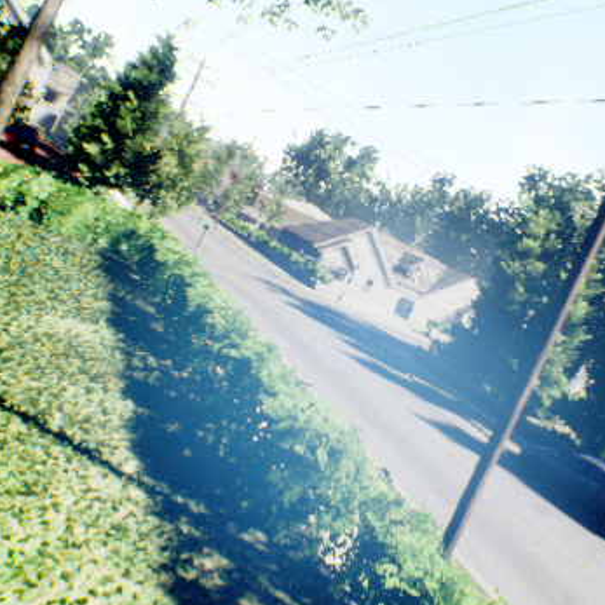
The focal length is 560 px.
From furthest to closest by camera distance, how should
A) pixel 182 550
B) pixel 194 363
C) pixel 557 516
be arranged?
pixel 557 516
pixel 194 363
pixel 182 550

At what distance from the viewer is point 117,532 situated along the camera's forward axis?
7206 millimetres

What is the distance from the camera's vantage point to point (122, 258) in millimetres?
24308

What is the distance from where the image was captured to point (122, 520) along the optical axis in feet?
24.4

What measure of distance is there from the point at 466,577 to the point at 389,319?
155ft

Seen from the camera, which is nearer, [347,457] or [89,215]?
[347,457]

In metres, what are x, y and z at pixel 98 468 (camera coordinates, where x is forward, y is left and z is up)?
(8.51, 2.77, -2.31)

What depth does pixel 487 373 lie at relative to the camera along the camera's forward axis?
28316 millimetres

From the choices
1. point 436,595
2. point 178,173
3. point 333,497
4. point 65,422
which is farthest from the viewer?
point 178,173

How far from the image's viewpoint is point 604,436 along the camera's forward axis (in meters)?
21.8

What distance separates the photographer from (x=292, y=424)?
27.3ft

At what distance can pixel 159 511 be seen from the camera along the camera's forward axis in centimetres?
799

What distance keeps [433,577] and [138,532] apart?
12.6 ft

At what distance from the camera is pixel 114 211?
2397 cm

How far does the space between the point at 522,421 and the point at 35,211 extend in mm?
22037

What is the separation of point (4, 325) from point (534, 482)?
1557 centimetres

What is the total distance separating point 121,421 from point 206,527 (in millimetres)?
2976

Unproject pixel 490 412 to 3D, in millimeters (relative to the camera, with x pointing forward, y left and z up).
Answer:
(25962, -9128, -5275)

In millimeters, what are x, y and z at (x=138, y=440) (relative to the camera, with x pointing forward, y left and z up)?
(9676, 2553, -2210)

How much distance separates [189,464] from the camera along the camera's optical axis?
31.3 feet

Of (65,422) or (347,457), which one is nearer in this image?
(347,457)

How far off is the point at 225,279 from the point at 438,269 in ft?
138

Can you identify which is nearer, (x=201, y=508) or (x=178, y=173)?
(x=201, y=508)
